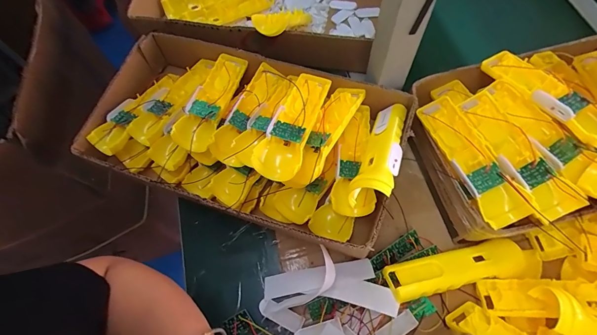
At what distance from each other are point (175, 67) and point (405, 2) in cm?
37.1

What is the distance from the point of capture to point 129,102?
1.512 ft

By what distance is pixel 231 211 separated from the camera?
371 millimetres

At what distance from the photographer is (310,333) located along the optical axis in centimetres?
37.4

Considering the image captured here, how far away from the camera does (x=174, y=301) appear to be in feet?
0.943

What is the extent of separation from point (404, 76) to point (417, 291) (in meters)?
0.261

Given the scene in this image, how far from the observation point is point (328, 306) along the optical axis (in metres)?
0.379

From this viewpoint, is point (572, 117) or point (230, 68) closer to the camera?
point (572, 117)

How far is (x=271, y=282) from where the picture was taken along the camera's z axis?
1.358ft

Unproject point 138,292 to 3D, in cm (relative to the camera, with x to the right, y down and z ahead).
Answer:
(-13.6, 10.6, 27.7)

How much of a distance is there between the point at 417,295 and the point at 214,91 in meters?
0.359

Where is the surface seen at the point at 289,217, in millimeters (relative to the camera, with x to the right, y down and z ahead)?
(-11, 62, 405)

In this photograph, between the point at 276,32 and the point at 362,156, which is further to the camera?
the point at 276,32

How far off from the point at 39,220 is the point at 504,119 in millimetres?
668

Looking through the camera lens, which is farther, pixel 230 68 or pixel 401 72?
pixel 230 68

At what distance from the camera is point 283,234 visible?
43.4cm

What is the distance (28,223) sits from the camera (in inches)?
19.79

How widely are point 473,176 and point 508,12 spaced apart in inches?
22.11

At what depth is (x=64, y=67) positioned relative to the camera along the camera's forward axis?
82.8 centimetres

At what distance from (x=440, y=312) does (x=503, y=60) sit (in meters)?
0.327

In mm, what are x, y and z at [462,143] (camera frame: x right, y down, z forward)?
(192, -28, 384)
